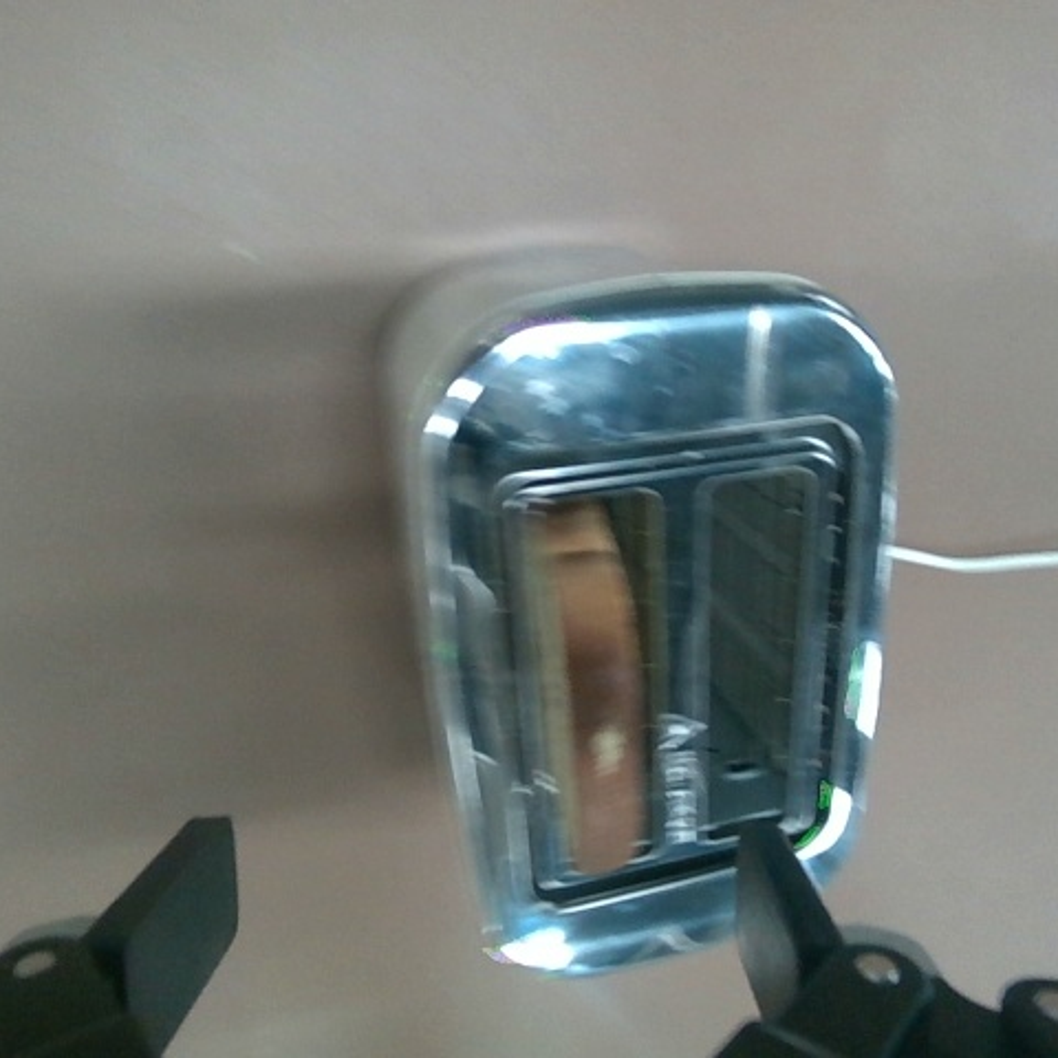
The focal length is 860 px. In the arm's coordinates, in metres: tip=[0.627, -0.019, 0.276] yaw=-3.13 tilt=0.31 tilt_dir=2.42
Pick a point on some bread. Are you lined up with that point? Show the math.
Bread: pixel (600, 662)
Going straight down, the gripper lands at: (432, 620)
Gap right in the picture ≈ 0.048 m
Gap up in the picture ≈ -0.012 m
Picture right, in the arm's axes = (cos(yaw), sin(yaw)) = (cos(-3.13), sin(-3.13)) = (-1.000, -0.012)
Picture up, in the arm's axes = (-sin(yaw), cos(yaw)) = (0.012, -1.000)
Move = gap right × picture right + gap up × picture up = 0.048 × (-1.000, -0.012) + (-0.012) × (0.012, -1.000) = (-0.048, 0.011) m
Target = tip + move = (0.627, -0.019) + (-0.048, 0.011) = (0.579, -0.008) m
Length of the move = √((-0.048)² + 0.011²) = 0.049 m
Lined up (within 0.02 m)? 0.049 ≥ 0.02, so no
